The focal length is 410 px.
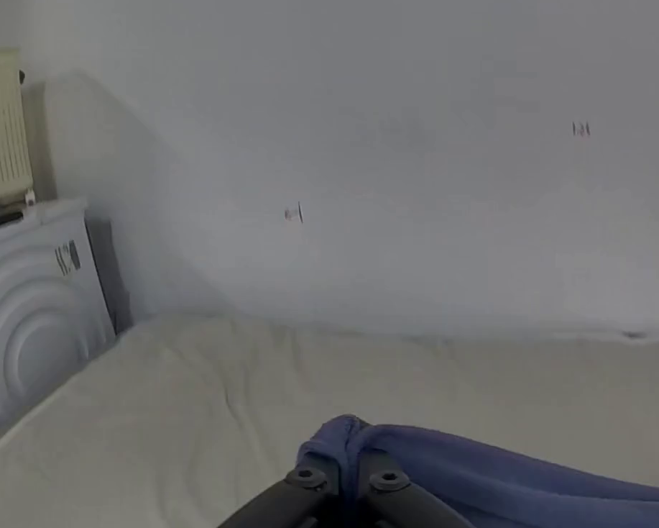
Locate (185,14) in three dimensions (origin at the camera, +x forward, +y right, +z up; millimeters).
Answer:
(862, -365, 619)

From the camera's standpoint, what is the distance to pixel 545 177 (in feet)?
2.491

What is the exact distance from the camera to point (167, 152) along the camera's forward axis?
1.009 meters

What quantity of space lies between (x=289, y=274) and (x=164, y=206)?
40.1cm

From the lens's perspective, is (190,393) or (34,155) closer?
(190,393)

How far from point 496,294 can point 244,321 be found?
0.594 meters

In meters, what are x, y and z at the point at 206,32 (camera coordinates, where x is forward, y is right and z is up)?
(0.867, -0.304, 0.558)

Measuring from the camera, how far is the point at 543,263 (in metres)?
0.818

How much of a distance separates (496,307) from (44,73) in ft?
5.014

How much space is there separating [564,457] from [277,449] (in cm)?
42.7

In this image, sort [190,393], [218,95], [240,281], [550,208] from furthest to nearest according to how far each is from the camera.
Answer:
1. [240,281]
2. [218,95]
3. [550,208]
4. [190,393]

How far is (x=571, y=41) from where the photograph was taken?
64.7 cm

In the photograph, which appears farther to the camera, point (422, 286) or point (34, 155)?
point (34, 155)

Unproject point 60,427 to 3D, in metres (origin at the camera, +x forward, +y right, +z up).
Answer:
(0.604, -0.493, -0.291)

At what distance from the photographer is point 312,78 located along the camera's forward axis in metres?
0.836

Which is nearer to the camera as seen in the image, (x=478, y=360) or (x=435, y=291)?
(x=478, y=360)

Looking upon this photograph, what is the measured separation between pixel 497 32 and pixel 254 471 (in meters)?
0.893

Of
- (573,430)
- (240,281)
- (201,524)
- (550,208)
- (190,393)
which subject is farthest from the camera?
(240,281)

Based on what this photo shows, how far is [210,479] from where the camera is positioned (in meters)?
0.513

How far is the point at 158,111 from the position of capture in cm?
97.6

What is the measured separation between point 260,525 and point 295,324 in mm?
884

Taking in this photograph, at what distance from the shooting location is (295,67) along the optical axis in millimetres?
838

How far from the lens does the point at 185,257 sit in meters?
1.102
